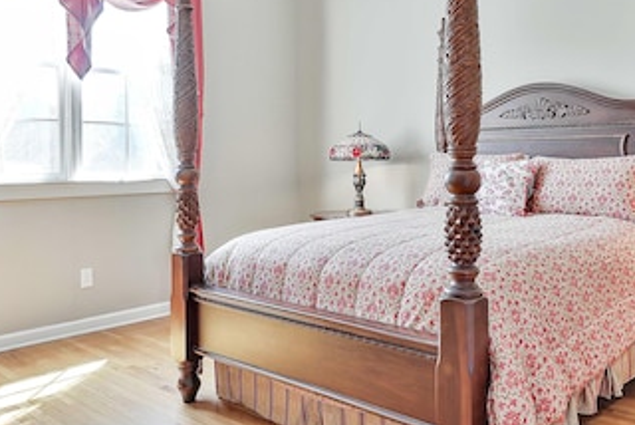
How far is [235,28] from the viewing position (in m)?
4.75

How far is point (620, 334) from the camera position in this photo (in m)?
2.60

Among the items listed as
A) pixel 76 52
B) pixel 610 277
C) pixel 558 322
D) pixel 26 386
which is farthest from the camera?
pixel 76 52

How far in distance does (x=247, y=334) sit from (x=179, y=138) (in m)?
0.90

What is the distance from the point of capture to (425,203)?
3.91 meters

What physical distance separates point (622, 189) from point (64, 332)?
3.25 m

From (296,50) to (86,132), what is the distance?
6.46 feet

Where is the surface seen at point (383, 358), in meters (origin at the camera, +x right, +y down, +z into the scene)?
(0.22, 0.47, 2.10)

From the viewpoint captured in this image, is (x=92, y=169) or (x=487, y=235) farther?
(x=92, y=169)

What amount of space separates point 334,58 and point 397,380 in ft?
11.2

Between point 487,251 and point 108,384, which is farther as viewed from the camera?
point 108,384

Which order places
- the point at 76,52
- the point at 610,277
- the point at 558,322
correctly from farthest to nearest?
the point at 76,52, the point at 610,277, the point at 558,322

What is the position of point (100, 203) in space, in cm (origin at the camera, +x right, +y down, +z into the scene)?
(-139, -6, 408)

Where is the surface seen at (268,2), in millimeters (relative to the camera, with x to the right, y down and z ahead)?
(-388, -1675, 4990)

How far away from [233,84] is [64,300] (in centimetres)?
194

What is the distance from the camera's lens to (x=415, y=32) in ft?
14.7

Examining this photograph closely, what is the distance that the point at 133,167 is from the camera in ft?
14.1

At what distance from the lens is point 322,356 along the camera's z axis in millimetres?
2305

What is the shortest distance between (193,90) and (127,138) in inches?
62.6

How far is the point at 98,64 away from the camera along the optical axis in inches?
158

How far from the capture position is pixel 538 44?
12.8 ft

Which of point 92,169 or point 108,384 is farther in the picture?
point 92,169

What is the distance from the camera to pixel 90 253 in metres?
4.05
